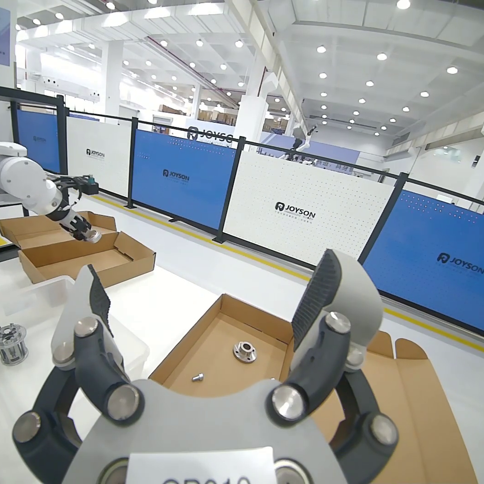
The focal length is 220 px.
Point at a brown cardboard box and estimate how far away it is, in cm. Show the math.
Position in the image: (48, 254)
Opposite edges: (17, 244), (154, 252)
Size in the image = √((154 − 17)² + (252 − 244)²) = 137 px
Physical size ≈ 44.2 cm
Depth = focal length × physical size ÷ size in the image = 220 × 44.2 ÷ 137 = 71.0 cm
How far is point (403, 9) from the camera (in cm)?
207.9
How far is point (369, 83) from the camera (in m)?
3.750
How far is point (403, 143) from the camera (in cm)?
493.9
